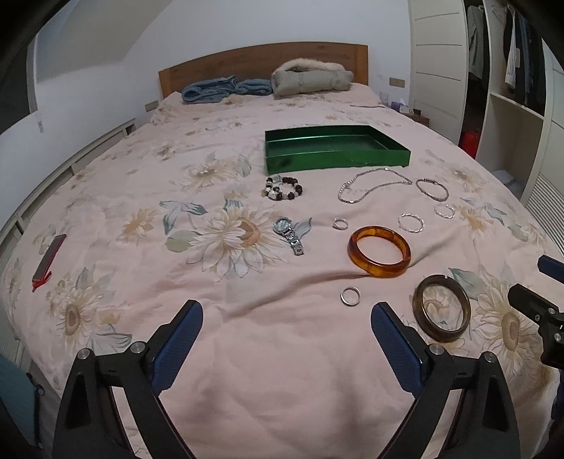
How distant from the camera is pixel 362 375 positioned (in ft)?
0.47

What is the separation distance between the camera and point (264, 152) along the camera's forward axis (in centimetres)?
46.6

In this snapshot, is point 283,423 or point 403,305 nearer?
point 283,423

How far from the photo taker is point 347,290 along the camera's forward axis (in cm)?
20.5

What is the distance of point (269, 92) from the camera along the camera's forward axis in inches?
50.09

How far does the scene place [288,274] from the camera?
0.22m

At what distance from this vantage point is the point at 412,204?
0.966 ft

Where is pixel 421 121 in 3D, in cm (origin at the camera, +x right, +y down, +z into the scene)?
(109.7, -97.4, 133.0)

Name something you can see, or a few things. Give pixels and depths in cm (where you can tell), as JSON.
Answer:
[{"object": "red-cased phone", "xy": [48, 263]}, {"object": "chain necklace", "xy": [370, 184]}, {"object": "bead bracelet", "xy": [284, 189]}, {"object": "empty green tray", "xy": [353, 159], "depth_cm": 37.7}, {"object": "amber bangle", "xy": [379, 251]}, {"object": "silver ring", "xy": [351, 295]}]

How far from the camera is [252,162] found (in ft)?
1.42

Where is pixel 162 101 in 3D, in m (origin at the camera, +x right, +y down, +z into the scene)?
(-0.992, -1.106, 1.262)

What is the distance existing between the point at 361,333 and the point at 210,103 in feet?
5.28

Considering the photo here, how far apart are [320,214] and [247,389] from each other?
0.23 m

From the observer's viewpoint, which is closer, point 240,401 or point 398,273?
point 240,401

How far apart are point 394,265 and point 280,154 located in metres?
0.36

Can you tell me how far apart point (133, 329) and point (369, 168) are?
44.7cm

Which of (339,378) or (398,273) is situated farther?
(398,273)

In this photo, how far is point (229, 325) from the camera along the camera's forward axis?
0.19 meters
